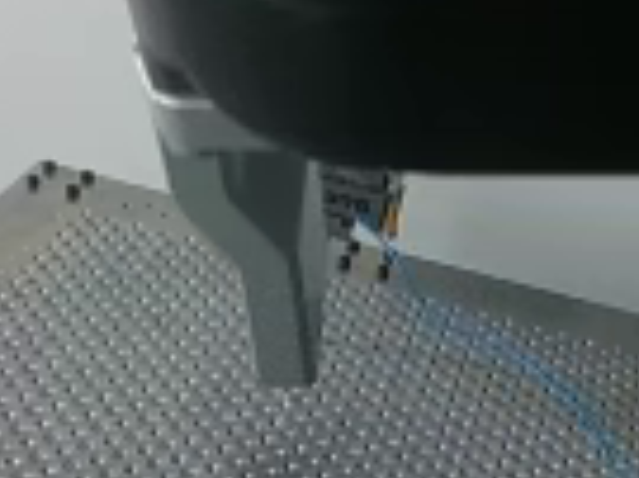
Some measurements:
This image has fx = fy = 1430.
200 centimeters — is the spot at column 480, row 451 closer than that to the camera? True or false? true
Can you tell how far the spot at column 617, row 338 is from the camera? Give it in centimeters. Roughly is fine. 103 centimeters
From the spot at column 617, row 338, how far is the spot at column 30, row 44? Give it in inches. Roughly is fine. 33 inches
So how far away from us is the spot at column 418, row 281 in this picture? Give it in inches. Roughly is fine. 42 inches
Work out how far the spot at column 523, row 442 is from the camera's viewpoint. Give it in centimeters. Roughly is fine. 89 centimeters
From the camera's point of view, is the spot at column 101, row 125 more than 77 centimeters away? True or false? true
